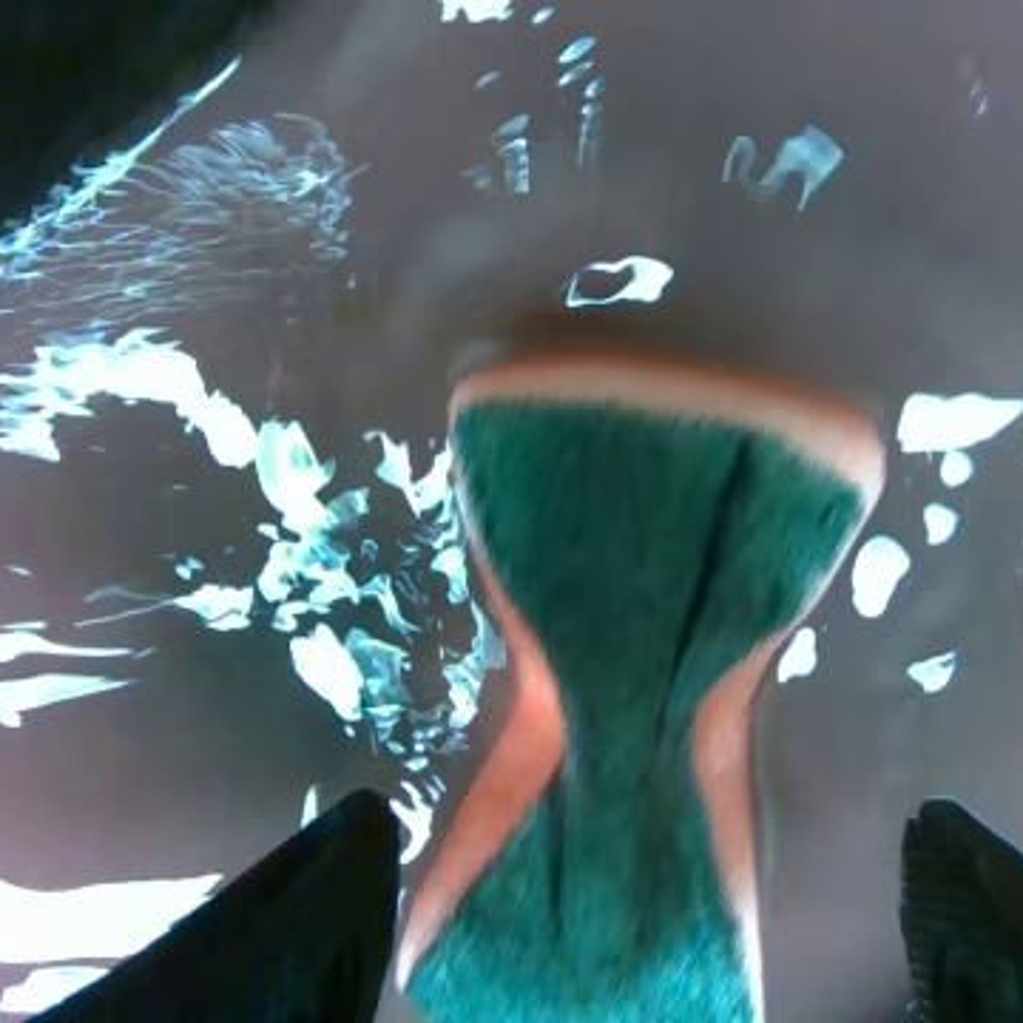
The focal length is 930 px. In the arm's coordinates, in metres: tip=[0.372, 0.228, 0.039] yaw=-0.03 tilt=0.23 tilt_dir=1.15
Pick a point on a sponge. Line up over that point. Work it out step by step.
Sponge: pixel (666, 481)
Going straight down, the gripper lands at: (634, 770)
Error right in the image ≈ 0.003 m
Error up in the image ≈ 0.035 m
Image right, in the arm's axes = (cos(yaw), sin(yaw)) = (cos(-0.03), sin(-0.03)) = (1.000, -0.030)
Image up, in the arm's axes = (-sin(yaw), cos(yaw)) = (0.030, 1.000)
Move = error right × image right + error up × image up = 0.003 × (1.000, -0.030) + 0.035 × (0.030, 1.000) = (0.004, 0.035) m
Goal = tip + move = (0.372, 0.228) + (0.004, 0.035) = (0.376, 0.263) m
Distance to move = √(0.004² + 0.035²) = 0.035 m
Lined up already (within 0.02 m)? 0.035 ≥ 0.02, so no
